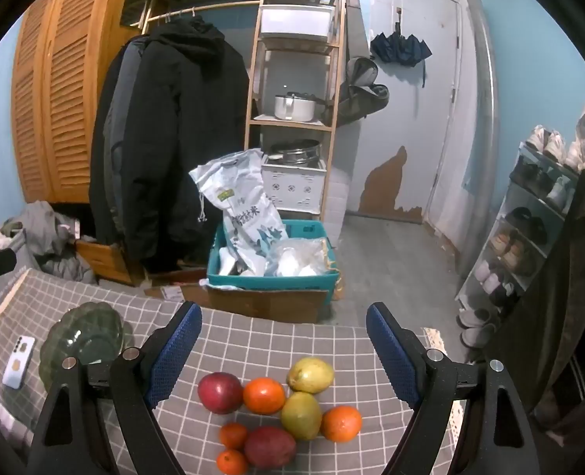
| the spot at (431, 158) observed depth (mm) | 1520 |
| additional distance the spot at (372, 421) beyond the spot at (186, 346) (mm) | 214 |
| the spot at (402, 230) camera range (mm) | 1689 |
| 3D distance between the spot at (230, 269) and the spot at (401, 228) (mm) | 1449 |
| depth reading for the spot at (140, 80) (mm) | 465 |
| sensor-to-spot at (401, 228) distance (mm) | 1700 |
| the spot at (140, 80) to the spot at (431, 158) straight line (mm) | 1813 |
